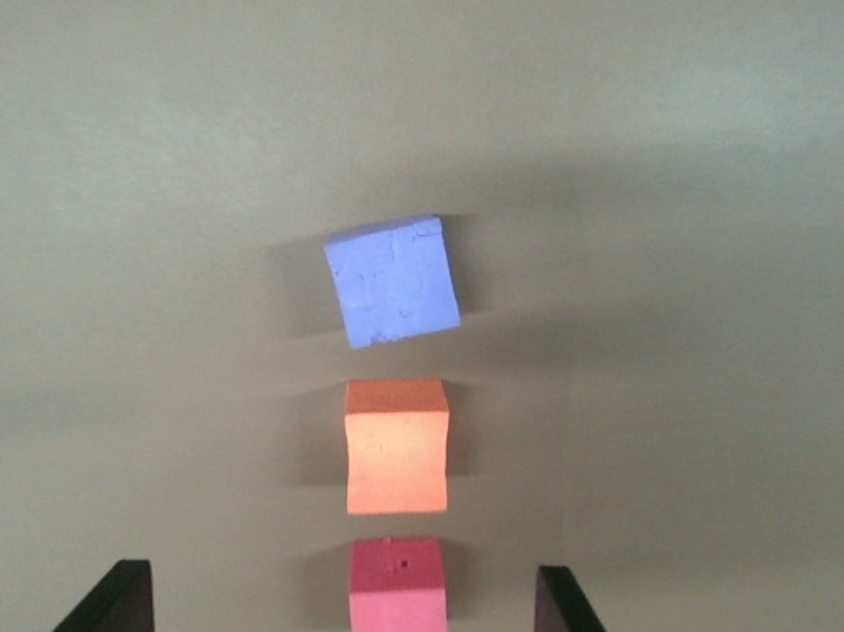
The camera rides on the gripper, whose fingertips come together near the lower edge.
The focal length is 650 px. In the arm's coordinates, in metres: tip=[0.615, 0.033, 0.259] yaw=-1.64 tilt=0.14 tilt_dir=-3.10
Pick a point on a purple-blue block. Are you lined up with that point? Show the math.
Purple-blue block: at (390, 267)
Going straight down, the gripper lands at: (363, 360)
Error right in the picture ≈ 0.016 m
Error up in the picture ≈ 0.066 m
Picture right, in the arm's axes = (cos(yaw), sin(yaw)) = (cos(-1.64), sin(-1.64)) = (-0.069, -0.998)
Picture up, in the arm's axes = (-sin(yaw), cos(yaw)) = (0.998, -0.069)
Move = error right × picture right + error up × picture up = 0.016 × (-0.069, -0.998) + 0.066 × (0.998, -0.069) = (0.065, -0.021) m
Goal = tip + move = (0.615, 0.033) + (0.065, -0.021) = (0.680, 0.012) m
Distance to move = √(0.065² + (-0.021)²) = 0.068 m
Lined up (within 0.02 m)? 0.068 ≥ 0.02, so no
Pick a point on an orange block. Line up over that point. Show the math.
Orange block: at (393, 418)
Going straight down, the gripper lands at: (363, 360)
Error right in the picture ≈ 0.017 m
Error up in the picture ≈ -0.021 m
Picture right, in the arm's axes = (cos(yaw), sin(yaw)) = (cos(-1.64), sin(-1.64)) = (-0.069, -0.998)
Picture up, in the arm's axes = (-sin(yaw), cos(yaw)) = (0.998, -0.069)
Move = error right × picture right + error up × picture up = 0.017 × (-0.069, -0.998) + (-0.021) × (0.998, -0.069) = (-0.022, -0.016) m
Goal = tip + move = (0.615, 0.033) + (-0.022, -0.016) = (0.593, 0.017) m
Distance to move = √((-0.022)² + (-0.016)²) = 0.027 m
Lined up to begin with (within 0.02 m)? 0.027 ≥ 0.02, so no
